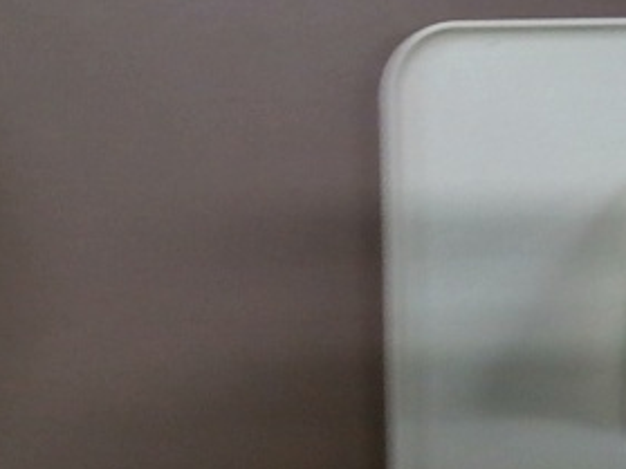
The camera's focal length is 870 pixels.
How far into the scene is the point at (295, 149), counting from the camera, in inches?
17.3 inches
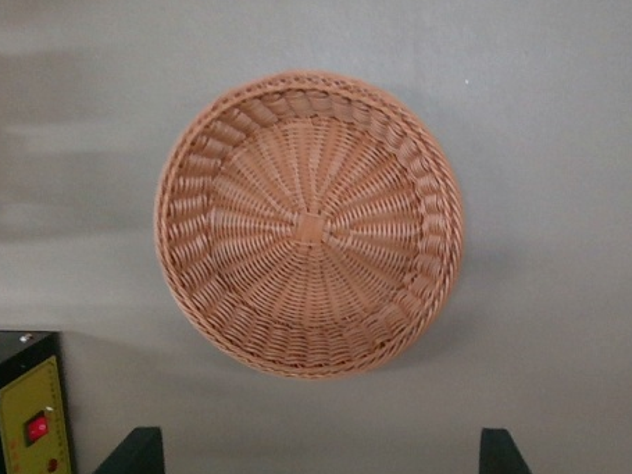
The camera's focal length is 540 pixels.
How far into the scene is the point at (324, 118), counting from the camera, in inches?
20.9 inches
